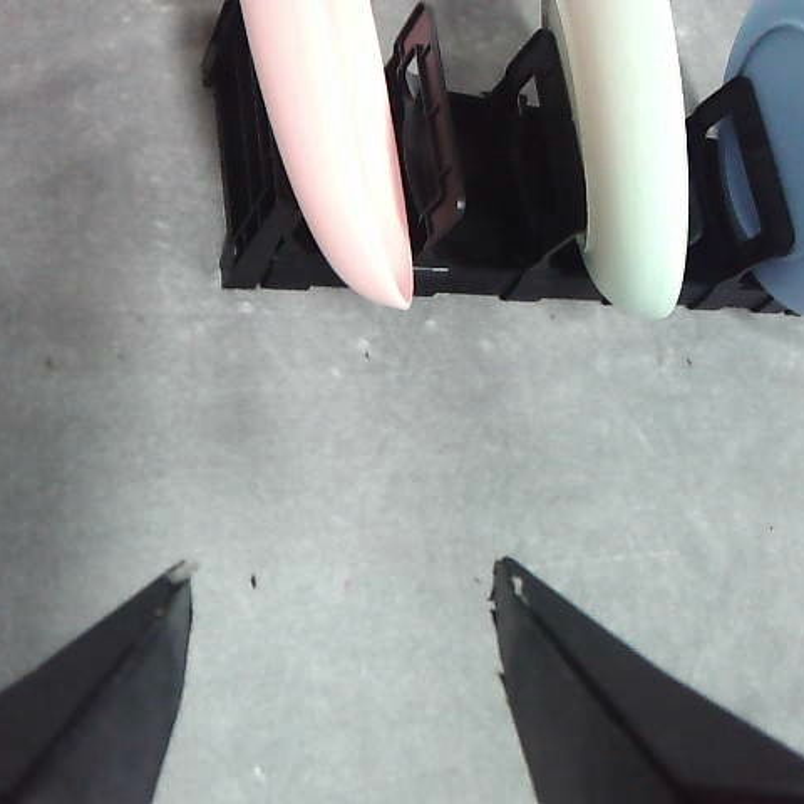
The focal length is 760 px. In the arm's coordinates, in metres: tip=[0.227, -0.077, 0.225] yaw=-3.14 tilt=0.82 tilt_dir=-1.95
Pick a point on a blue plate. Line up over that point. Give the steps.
Blue plate: at (803, 49)
Spot straight below the gripper: (153, 662)
Gap right in the image ~ 0.272 m
Gap up in the image ~ 0.289 m
Image right, in the arm's axes = (cos(yaw), sin(yaw)) = (cos(-3.14), sin(-3.14)) = (-1.000, -0.002)
Image up, in the arm's axes = (-sin(yaw), cos(yaw)) = (0.002, -1.000)
Move = gap right * image right + gap up * image up = 0.272 * (-1.000, -0.002) + 0.289 * (0.002, -1.000) = (-0.271, -0.290) m
Goal = tip + move = (0.227, -0.077) + (-0.271, -0.290) = (-0.044, -0.367) m
Length of the move = sqrt((-0.271)**2 + (-0.290)**2) = 0.397 m
Already lined up (within 0.02 m)? 0.397 >= 0.02, so no
